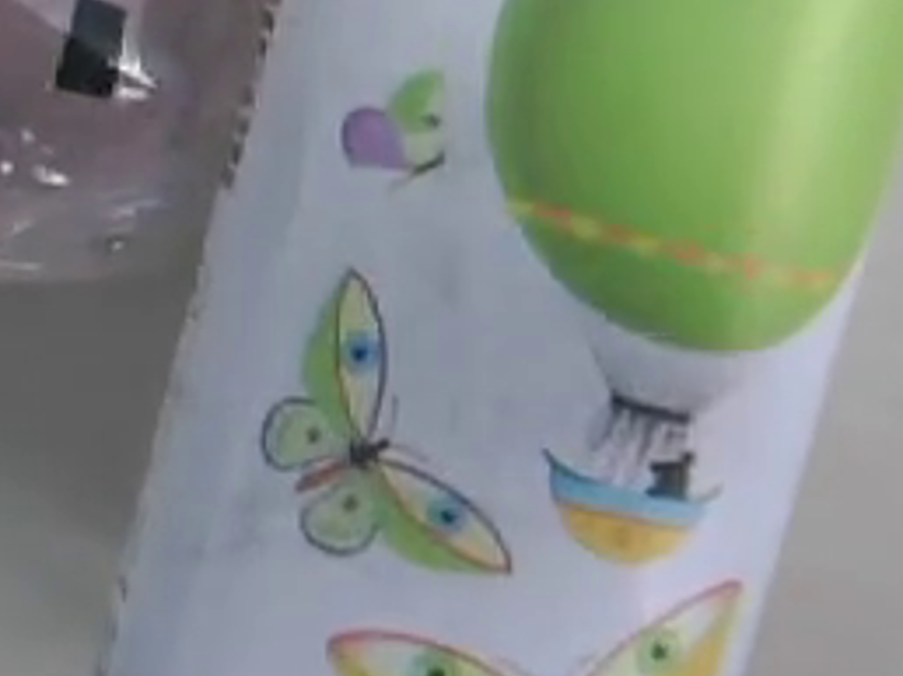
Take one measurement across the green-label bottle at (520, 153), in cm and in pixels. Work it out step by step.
True size ≈ 5.7 cm
Opposite edges: (258, 86), (864, 241)
Size in the image = √((864 − 258)² + (241 − 86)²) = 626 px
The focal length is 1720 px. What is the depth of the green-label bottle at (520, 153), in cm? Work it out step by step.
Distance from the camera = focal length × true size ÷ size in the image = 1720 × 5.7 ÷ 626 = 15.7 cm
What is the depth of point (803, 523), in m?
0.217
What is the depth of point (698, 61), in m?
0.148
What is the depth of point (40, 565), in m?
0.224
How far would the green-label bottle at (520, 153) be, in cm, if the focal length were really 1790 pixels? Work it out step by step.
Distance from the camera = focal length × true size ÷ size in the image = 1790 × 5.7 ÷ 626 = 16.3 cm
